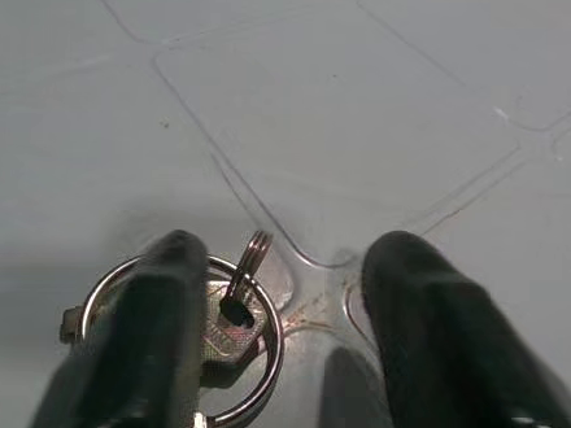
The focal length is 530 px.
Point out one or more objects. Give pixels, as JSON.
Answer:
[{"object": "key ring", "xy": [217, 340]}]

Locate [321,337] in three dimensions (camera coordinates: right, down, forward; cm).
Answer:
(0.7, 2.7, 11.6)

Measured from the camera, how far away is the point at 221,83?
0.585 ft

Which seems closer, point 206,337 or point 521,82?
point 206,337

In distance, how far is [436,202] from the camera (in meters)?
0.157

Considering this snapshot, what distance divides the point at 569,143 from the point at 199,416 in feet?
0.539

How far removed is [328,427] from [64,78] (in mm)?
129

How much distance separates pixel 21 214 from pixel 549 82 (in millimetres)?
206

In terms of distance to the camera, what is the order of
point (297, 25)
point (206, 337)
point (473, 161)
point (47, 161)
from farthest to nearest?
point (297, 25), point (473, 161), point (47, 161), point (206, 337)

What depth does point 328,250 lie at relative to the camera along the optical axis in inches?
5.31

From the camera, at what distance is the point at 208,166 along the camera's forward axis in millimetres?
148

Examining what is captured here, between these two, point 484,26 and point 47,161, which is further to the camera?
point 484,26

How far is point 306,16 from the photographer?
0.744ft

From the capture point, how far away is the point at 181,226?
0.130 meters

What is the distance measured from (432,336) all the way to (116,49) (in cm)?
15.1

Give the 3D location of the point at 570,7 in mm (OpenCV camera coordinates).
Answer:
(147, -108, 293)

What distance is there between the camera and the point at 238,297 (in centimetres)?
11.4

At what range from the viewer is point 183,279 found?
0.276 feet
